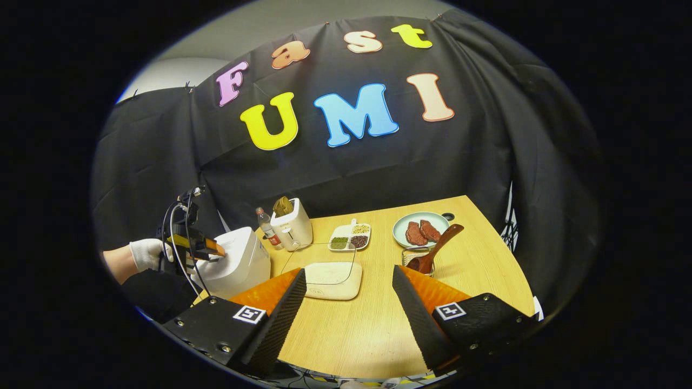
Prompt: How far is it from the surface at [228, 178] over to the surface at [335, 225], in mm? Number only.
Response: 762

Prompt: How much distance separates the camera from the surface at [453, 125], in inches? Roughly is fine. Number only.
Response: 25

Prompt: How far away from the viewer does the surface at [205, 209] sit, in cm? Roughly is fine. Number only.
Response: 100

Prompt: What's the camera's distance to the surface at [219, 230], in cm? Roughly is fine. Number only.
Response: 107

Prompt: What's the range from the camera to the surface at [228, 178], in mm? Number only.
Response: 915

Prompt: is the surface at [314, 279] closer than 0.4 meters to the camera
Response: No.

